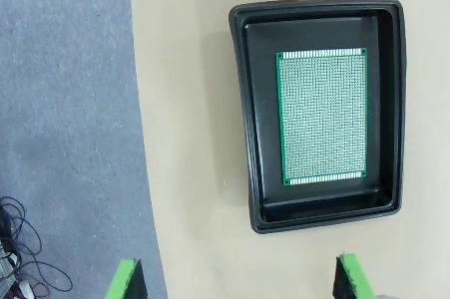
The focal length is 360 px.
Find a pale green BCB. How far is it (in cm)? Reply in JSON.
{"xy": [321, 115], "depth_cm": 30.5}
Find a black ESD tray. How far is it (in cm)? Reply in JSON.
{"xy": [254, 120], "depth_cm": 29.3}
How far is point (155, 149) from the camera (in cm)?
31.2
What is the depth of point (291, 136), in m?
0.311
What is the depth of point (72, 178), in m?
1.265
